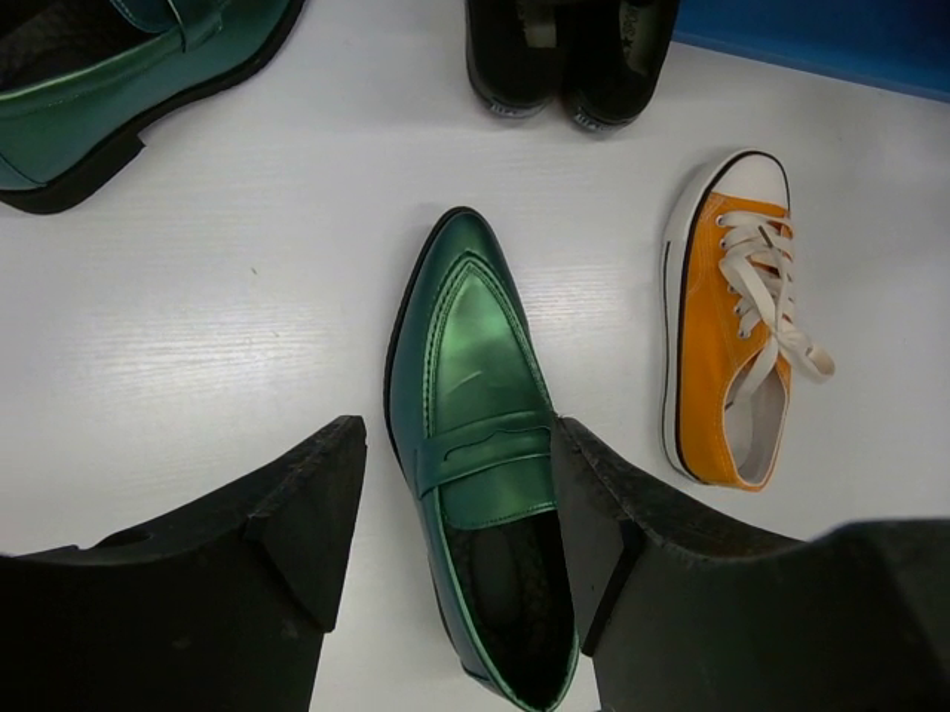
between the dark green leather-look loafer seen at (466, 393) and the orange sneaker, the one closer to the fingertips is the dark green leather-look loafer.
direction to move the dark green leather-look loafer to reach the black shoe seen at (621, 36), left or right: right
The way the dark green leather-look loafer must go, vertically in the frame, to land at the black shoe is up.
